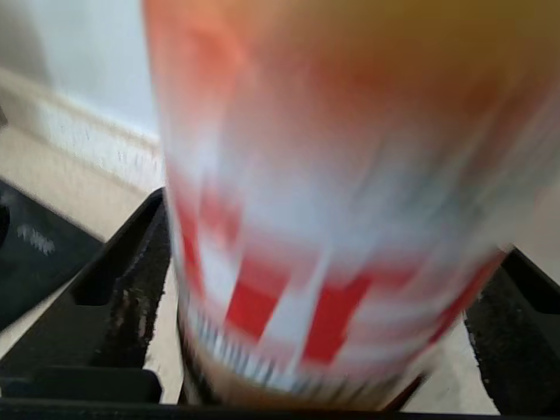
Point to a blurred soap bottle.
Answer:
[331,192]

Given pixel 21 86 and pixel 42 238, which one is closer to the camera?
pixel 42 238

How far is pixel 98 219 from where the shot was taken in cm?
25.4

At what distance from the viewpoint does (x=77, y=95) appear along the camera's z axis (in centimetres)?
28.2

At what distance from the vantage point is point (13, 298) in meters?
0.198

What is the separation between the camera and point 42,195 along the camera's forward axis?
0.264 metres

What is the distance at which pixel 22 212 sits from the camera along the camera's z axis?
245 millimetres

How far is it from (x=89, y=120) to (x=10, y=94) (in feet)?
0.308

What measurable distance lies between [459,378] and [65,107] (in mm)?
319

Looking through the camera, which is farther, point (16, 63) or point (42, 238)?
point (16, 63)

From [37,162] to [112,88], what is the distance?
9.2 centimetres

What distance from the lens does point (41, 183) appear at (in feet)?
0.899

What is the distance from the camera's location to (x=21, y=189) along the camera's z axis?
0.267m

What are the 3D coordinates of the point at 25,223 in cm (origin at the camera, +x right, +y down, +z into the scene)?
(-16.3, 0.8, 23.9)

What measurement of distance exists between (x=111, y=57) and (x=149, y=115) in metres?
0.044

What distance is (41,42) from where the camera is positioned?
274 mm

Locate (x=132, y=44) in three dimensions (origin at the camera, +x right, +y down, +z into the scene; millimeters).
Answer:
(-94, -105, 239)
